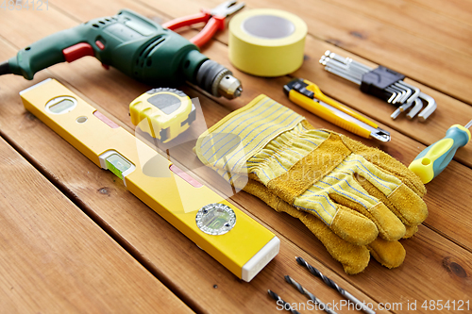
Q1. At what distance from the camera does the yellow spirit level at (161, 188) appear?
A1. 631 mm from the camera.

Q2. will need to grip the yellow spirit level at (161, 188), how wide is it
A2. That'd be about 51 mm.

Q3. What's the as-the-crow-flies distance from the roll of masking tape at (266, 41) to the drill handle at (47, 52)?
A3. Best guess: 286 mm.

